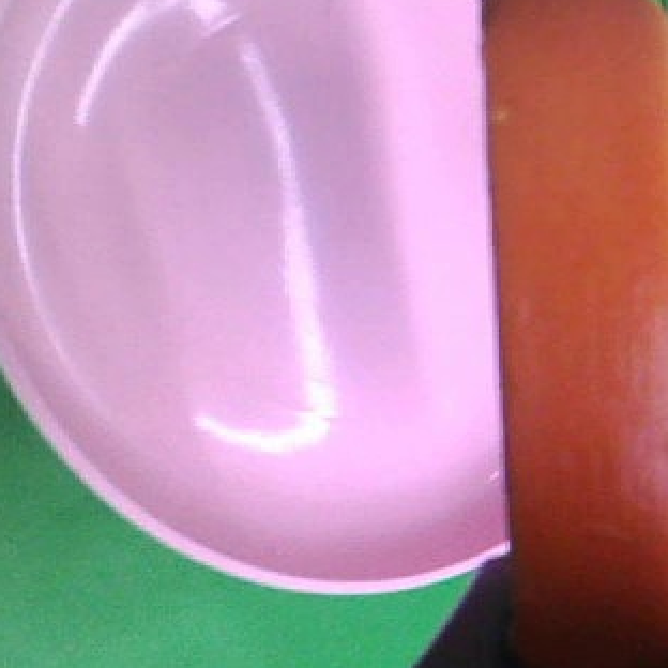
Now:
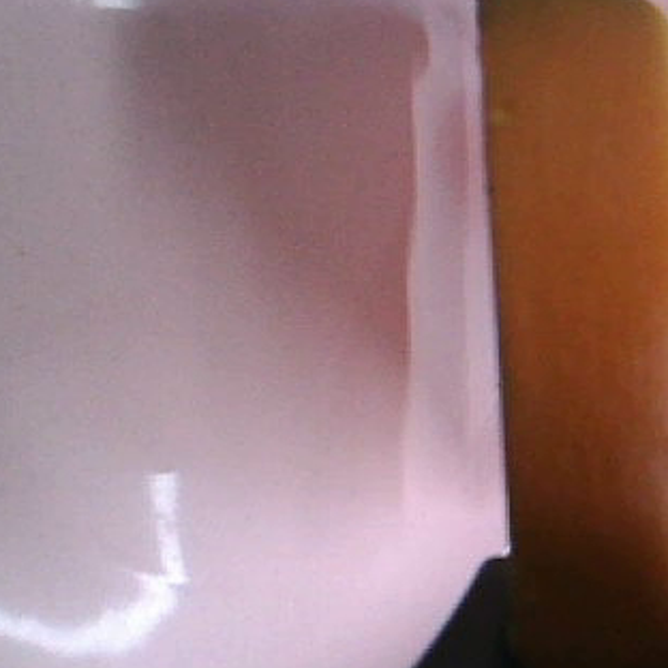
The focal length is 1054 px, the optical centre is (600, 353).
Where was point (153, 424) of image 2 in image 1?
[275, 307]
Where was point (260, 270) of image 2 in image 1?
[328, 209]
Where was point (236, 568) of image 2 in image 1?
[342, 402]
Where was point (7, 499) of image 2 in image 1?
[195, 349]
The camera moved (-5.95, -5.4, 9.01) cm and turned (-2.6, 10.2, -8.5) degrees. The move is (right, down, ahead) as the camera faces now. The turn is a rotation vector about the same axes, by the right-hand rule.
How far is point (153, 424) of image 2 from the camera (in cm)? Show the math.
Same point in image 1: (275, 307)
Lens distortion: small
Corrected for the turn = (275, 307) rotated by (2.6, -10.2, 8.5) degrees = (69, 188)
Shift in y = 188 - 424 = -236 px
Pixels from centre = 188 - 353 = -165 px
Depth = (focal length · move down - pixels from centre · move ahead) / shift = (1054 · (-5.4) - (-165) · 9.01) / (-236) = (-5691.6 - (-1486.65)) / (-236) = -4204.95 / (-236) = 17.8 cm
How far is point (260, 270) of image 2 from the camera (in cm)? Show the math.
Same point in image 1: (328, 209)
Lens distortion: small
Corrected for the turn = (328, 209) rotated by (2.6, -10.2, 8.5) degrees = (144, 93)
Shift in y = 93 - 270 = -177 px
Pixels from centre = 93 - 353 = -260 px
Depth = (focal length · move down - pixels from centre · move ahead) / shift = (1054 · (-5.4) - (-260) · 9.01) / (-177) = (-5691.6 - (-2342.6)) / (-177) = -3349 / (-177) = 18.9 cm
